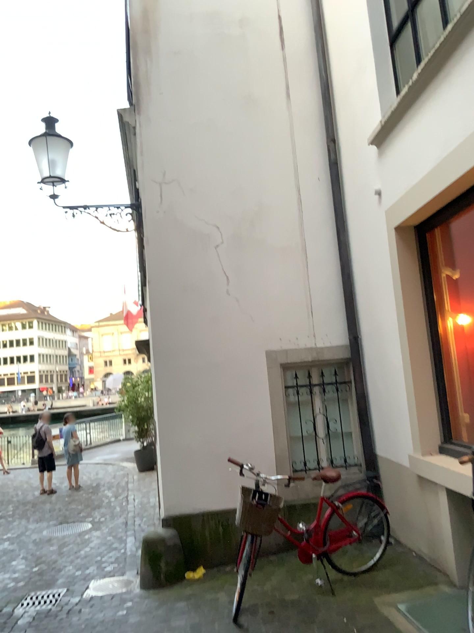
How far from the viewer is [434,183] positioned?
3.70 m

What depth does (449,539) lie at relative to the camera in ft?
12.7

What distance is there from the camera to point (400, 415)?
4676 millimetres

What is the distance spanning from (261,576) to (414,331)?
2.42 metres

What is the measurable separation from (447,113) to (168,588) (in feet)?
14.0

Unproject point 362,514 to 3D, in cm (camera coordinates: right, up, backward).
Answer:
(107, -172, -445)

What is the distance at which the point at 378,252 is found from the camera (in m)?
4.84

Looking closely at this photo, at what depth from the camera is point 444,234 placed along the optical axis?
4477 mm

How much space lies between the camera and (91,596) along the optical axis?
14.8 ft

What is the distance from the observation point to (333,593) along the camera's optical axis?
3965mm

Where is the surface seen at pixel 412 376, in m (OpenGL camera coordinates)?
(1.49, -0.56, -4.47)

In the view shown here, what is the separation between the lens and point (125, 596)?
444 cm

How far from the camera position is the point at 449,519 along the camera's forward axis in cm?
388

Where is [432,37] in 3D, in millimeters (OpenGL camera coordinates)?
(1534, 2128, -4133)
